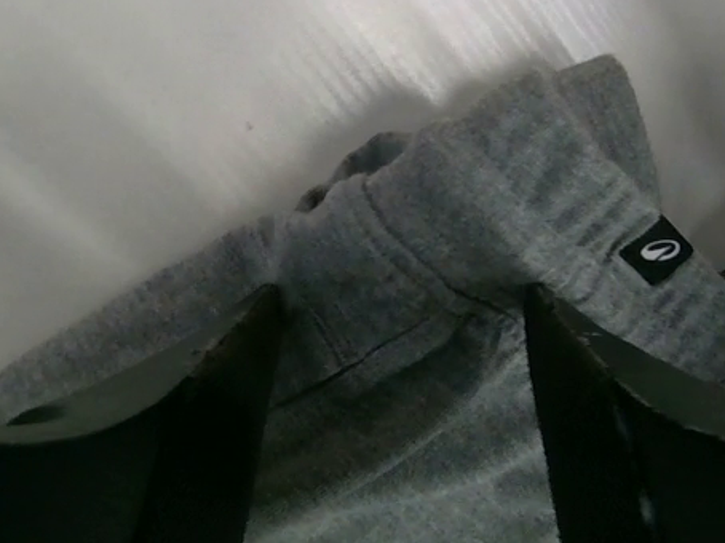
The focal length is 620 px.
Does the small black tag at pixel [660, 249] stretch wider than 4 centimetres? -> No
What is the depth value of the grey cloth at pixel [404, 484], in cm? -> 17.1
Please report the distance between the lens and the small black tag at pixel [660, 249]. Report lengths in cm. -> 16.6
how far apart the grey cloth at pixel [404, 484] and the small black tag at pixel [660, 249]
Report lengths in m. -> 0.095
